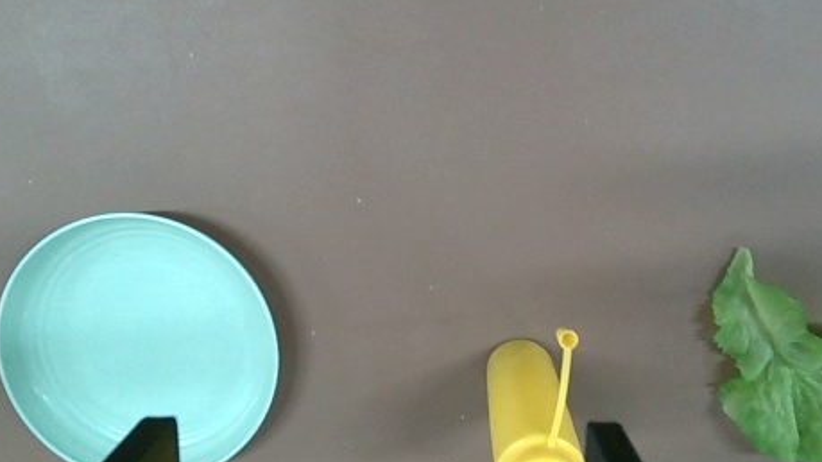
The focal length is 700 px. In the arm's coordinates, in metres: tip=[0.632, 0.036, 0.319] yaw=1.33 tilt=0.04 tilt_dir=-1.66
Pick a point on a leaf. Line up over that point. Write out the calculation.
Leaf: at (810, 393)
Where the gripper would land: (430, 216)
Offset right in the image ≈ 0.262 m
Offset up in the image ≈ -0.125 m
Image right, in the arm's axes = (cos(yaw), sin(yaw)) = (cos(1.33), sin(1.33)) = (0.238, 0.971)
Image up, in the arm's axes = (-sin(yaw), cos(yaw)) = (-0.971, 0.238)
Move = offset right × image right + offset up × image up = 0.262 × (0.238, 0.971) + (-0.125) × (-0.971, 0.238) = (0.184, 0.225) m
Target = tip + move = (0.632, 0.036) + (0.184, 0.225) = (0.816, 0.261) m
Distance to move = √(0.184² + 0.225²) = 0.291 m
Lined up before moving (within 0.02 m)? 0.291 ≥ 0.02, so no
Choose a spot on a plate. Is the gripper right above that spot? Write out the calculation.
Plate: at (129, 317)
Where the gripper would land: (430, 216)
Offset right in the image ≈ -0.216 m
Offset up in the image ≈ -0.073 m
Image right, in the arm's axes = (cos(yaw), sin(yaw)) = (cos(1.33), sin(1.33)) = (0.238, 0.971)
Image up, in the arm's axes = (-sin(yaw), cos(yaw)) = (-0.971, 0.238)
Move = offset right × image right + offset up × image up = -0.216 × (0.238, 0.971) + (-0.073) × (-0.971, 0.238) = (0.019, -0.227) m
Target = tip + move = (0.632, 0.036) + (0.019, -0.227) = (0.651, -0.191) m
Distance to move = √(0.019² + (-0.227)²) = 0.228 m
Lined up (within 0.02 m)? 0.228 ≥ 0.02, so no
